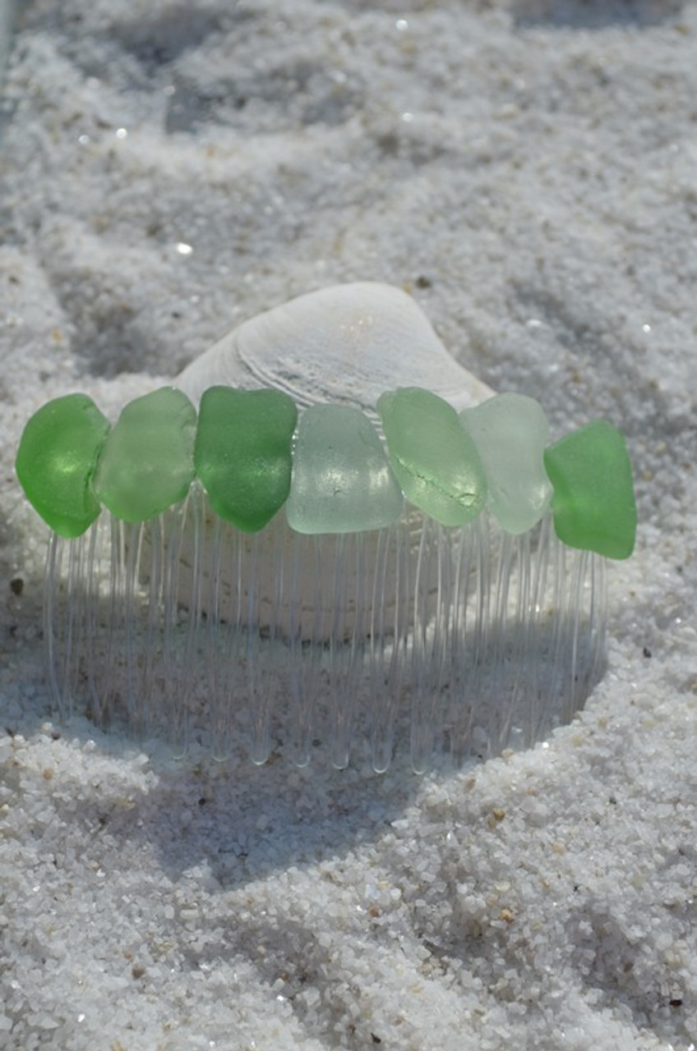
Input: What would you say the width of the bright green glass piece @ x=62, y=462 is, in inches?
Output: 0.4 inches
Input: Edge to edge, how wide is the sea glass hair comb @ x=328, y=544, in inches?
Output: 3.1 inches
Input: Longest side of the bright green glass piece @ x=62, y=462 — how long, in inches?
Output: 0.7 inches
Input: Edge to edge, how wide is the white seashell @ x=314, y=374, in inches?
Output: 1.9 inches
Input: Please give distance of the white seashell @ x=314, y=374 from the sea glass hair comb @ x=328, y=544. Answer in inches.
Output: 1.0 inches
